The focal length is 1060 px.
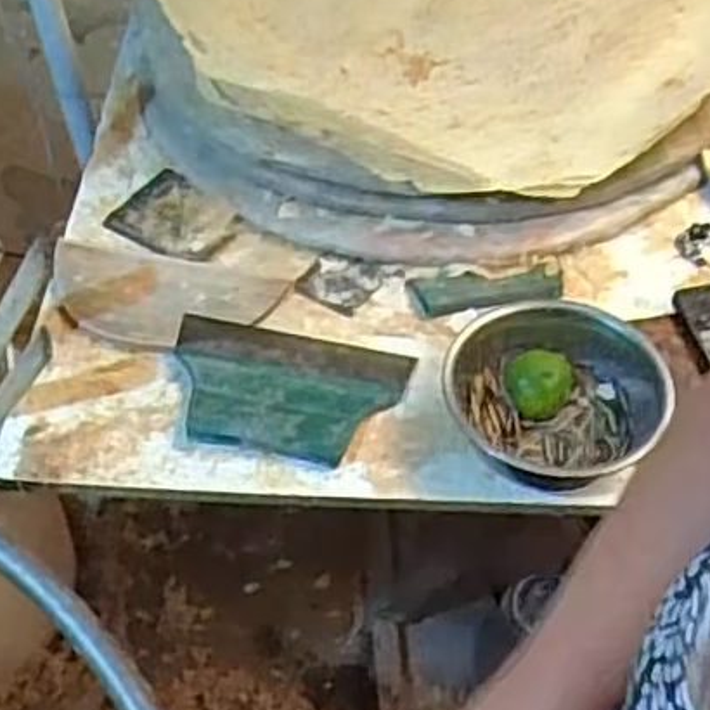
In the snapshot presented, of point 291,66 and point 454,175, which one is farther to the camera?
point 291,66

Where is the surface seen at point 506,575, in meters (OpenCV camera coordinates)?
(0.210, 0.306, 1.454)

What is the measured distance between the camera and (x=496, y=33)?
1.05 metres

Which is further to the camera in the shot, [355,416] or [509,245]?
[509,245]

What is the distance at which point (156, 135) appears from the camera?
1050 mm

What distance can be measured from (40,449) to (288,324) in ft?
0.74

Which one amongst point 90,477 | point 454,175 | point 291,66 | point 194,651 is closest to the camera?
point 90,477

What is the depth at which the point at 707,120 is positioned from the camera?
3.238 ft

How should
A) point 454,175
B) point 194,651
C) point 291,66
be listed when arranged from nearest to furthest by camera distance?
point 454,175, point 291,66, point 194,651

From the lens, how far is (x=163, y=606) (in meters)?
1.43

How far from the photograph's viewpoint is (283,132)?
3.158ft

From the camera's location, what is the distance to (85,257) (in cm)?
94.8

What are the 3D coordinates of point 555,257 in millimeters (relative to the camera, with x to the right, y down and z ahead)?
(178, -87, 940)

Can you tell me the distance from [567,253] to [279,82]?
12.49 inches

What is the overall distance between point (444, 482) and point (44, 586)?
0.32 metres

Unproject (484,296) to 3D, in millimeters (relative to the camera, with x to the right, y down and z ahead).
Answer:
(112, -50, 915)

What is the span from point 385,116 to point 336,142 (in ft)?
0.17

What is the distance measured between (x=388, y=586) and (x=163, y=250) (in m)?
0.68

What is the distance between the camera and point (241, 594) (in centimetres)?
145.6

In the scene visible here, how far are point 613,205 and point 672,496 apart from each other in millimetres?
554

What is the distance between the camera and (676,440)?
0.45 metres

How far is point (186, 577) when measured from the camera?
4.830 feet
